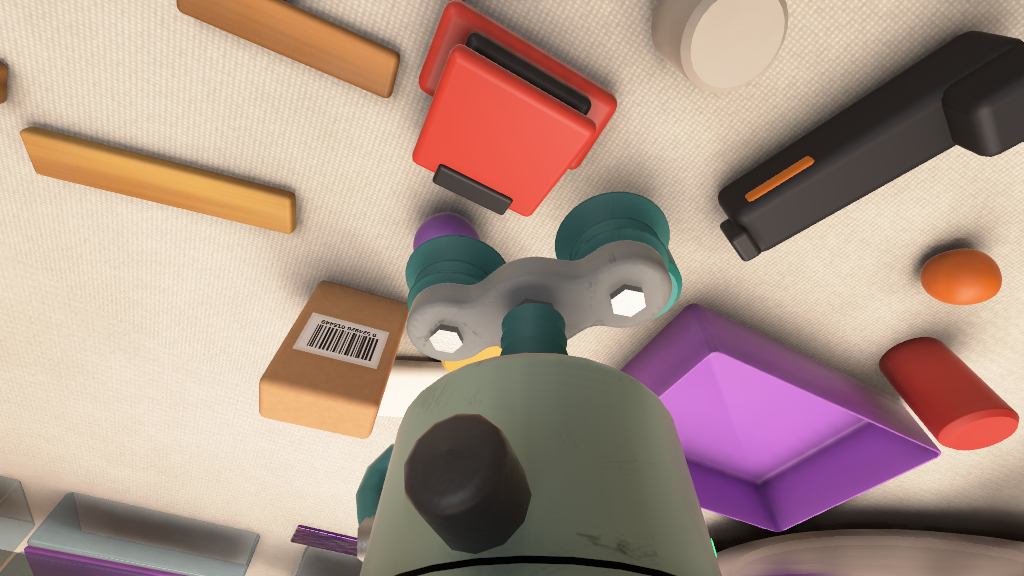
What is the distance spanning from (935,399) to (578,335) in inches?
13.26

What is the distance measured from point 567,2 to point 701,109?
12.2cm

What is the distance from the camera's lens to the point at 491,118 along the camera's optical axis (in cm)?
27.7

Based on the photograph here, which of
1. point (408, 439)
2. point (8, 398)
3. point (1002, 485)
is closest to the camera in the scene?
point (408, 439)

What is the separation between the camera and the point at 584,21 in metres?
0.291

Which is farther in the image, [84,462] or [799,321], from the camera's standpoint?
[84,462]

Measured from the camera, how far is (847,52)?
0.298m

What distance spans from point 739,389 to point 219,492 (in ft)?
2.557

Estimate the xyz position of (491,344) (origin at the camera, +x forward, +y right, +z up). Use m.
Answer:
(0.120, -0.006, -0.015)

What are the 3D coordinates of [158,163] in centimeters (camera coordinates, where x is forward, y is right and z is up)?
(34.9, -28.0, 9.8)

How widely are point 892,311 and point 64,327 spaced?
0.865 metres

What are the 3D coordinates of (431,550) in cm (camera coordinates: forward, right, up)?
(4.9, -0.9, -2.9)

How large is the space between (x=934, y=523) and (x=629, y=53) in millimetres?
893

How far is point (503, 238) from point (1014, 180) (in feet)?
1.351

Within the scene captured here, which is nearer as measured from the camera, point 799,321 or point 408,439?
point 408,439

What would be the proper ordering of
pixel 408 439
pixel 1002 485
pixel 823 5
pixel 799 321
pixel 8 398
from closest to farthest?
1. pixel 408 439
2. pixel 823 5
3. pixel 799 321
4. pixel 8 398
5. pixel 1002 485

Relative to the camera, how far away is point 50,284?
442 millimetres

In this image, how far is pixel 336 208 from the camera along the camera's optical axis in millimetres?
381

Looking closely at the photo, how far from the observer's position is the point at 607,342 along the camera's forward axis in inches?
18.60

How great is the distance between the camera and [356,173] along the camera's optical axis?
14.21 inches

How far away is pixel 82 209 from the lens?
0.388 metres

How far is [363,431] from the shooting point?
0.361 m

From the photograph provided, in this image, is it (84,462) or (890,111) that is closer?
(890,111)
